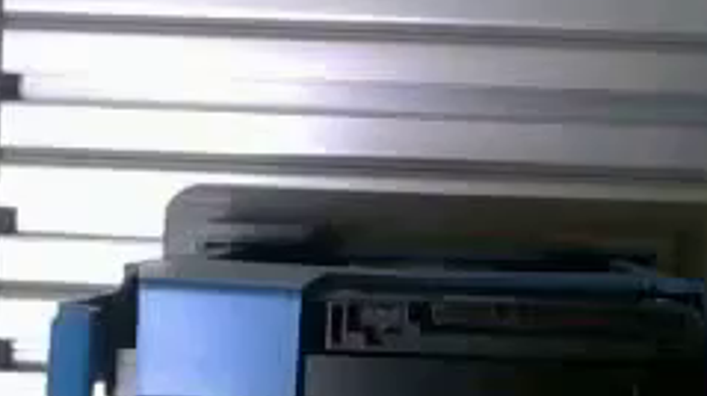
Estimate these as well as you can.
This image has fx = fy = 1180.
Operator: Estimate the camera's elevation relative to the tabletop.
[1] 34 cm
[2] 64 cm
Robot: 1
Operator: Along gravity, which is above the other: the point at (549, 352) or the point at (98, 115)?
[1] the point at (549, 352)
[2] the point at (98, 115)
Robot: 1
